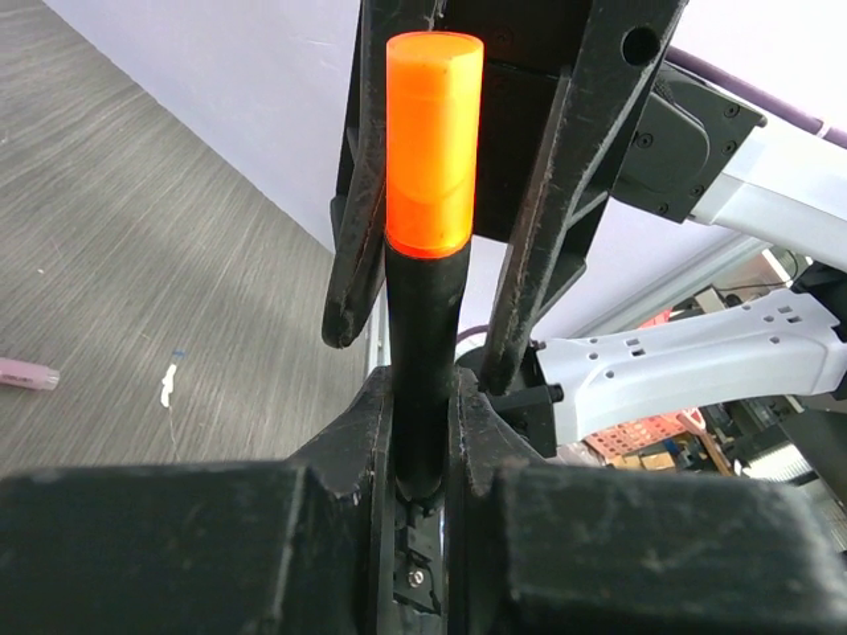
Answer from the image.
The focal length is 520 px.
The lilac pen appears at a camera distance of 0.24 m.
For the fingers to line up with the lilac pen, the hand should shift 0.19 m left.
